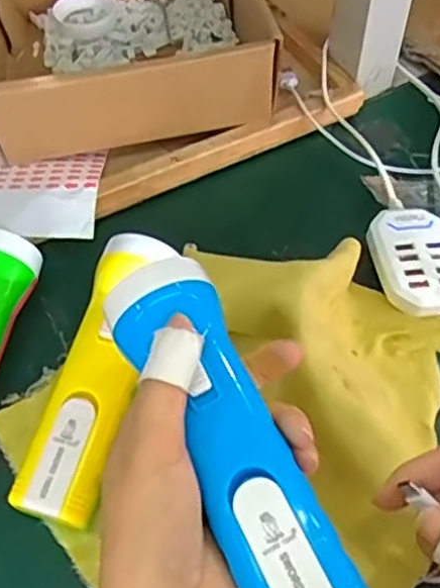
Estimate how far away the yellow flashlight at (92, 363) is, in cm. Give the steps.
Endpoints: (154, 238), (45, 520)
Real span ~ 16.9 cm
Span in the image = sqrt((154 - 45)**2 + (520 - 238)**2) = 302 px
Focal length ~ 660 px
Depth = focal length * real span / span in the image = 660 * 16.9 / 302 = 36.9 cm
